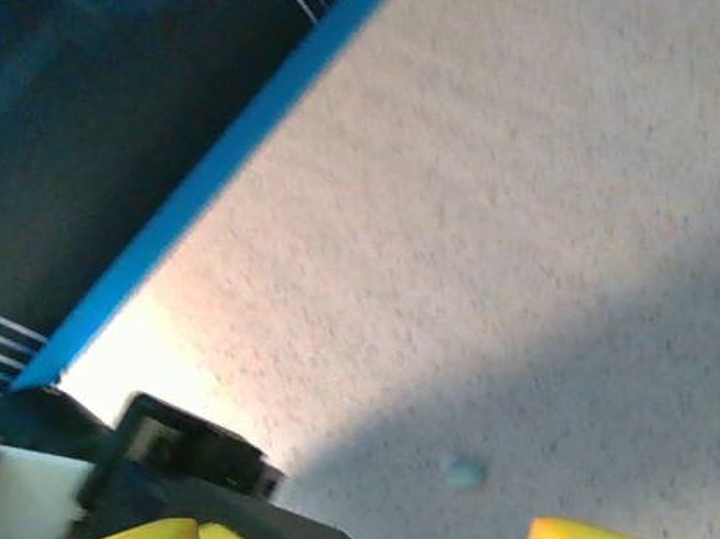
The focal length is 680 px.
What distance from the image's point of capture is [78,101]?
0.600 meters

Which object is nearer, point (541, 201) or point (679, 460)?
point (679, 460)

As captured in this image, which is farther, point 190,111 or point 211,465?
point 190,111

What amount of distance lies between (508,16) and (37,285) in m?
0.501

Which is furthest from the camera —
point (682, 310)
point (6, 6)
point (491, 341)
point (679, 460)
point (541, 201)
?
point (6, 6)

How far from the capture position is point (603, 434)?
372 millimetres

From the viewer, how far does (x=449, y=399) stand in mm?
428

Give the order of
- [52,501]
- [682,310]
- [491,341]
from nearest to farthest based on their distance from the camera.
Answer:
[52,501], [682,310], [491,341]

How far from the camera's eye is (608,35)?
19.71 inches

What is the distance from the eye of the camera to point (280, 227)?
581 mm

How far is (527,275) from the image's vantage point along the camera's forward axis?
442 millimetres

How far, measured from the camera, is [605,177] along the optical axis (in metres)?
0.447

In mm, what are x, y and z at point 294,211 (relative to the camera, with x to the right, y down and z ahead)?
(-56, -49, 581)

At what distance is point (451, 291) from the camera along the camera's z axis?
46.5cm

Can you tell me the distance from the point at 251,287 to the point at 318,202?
9.0 cm

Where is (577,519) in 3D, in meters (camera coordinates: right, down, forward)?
(0.117, 0.135, 0.358)

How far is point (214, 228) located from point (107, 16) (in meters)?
0.201

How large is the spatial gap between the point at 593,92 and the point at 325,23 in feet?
1.044

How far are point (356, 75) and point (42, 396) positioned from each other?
44.5 cm

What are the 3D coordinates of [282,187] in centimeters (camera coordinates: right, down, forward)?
(-6.9, -7.2, 60.4)

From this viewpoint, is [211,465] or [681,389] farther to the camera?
[681,389]

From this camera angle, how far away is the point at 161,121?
0.657 m

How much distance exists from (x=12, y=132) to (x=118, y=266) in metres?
0.167
